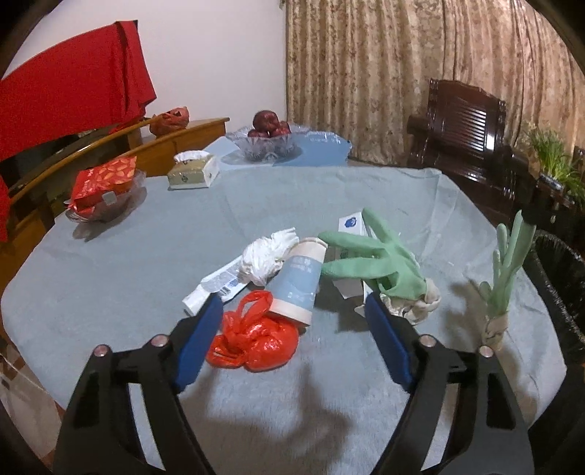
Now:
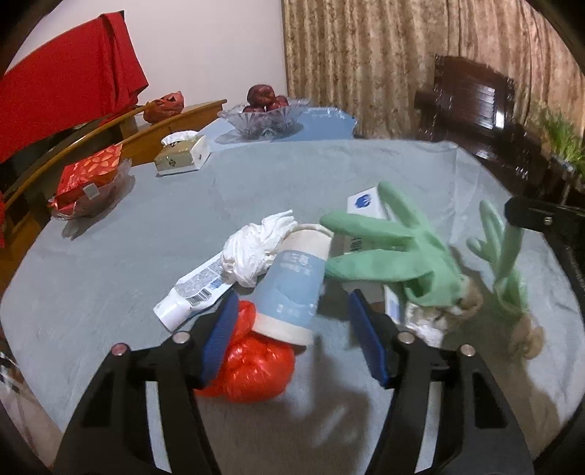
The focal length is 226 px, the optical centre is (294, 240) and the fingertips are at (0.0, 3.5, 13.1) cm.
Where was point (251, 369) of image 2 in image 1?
[268, 339]
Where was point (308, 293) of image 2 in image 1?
[309, 285]
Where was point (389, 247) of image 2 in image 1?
[368, 256]
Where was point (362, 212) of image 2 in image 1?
[349, 230]
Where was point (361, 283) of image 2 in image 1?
[346, 279]
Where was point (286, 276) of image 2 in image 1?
[295, 273]
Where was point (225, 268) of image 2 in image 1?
[243, 270]
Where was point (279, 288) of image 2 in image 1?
[290, 281]
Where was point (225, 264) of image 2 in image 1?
[244, 267]
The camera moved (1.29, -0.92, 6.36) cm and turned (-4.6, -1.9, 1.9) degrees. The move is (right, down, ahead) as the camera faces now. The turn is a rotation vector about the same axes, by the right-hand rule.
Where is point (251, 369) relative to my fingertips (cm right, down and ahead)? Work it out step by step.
Same point in image 1: (268, 339)
Lens distortion: too large to triangulate
Estimated depth ≈ 12.0 cm
Right of the camera ≈ -2.6 cm
Down from the camera ≈ 7.9 cm
Offset = (right, down, depth) − fingertips = (-2.6, 7.9, 12.0) − (0.0, 3.5, 13.1) = (-2.6, 4.4, -1.1) cm
Between the fingers? no
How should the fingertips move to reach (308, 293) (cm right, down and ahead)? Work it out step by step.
Same point in image 1: (309, 285)
Lens distortion: small
Corrected for the turn = (309, 285) rotated by (4.6, 1.9, -1.9) degrees = (317, 266)
Shift in y = 266 − 293 = -27 px
Pixels from centre = 266 − 240 = 26 px
Depth = (focal length × move down − pixels from centre × move ahead) ÷ shift = (226 × (-0.92) − 26 × 6.36) ÷ (-27) = (-207.92 − 165.36) ÷ (-27) = -373.28 ÷ (-27) = 13.8 cm
Right of the camera ≈ 0.8 cm
Down from the camera ≈ 3.4 cm
Offset = (right, down, depth) − fingertips = (0.8, 3.4, 13.8) − (0.0, 3.5, 13.1) = (0.8, -0.1, 0.7) cm
Between the fingers? maybe
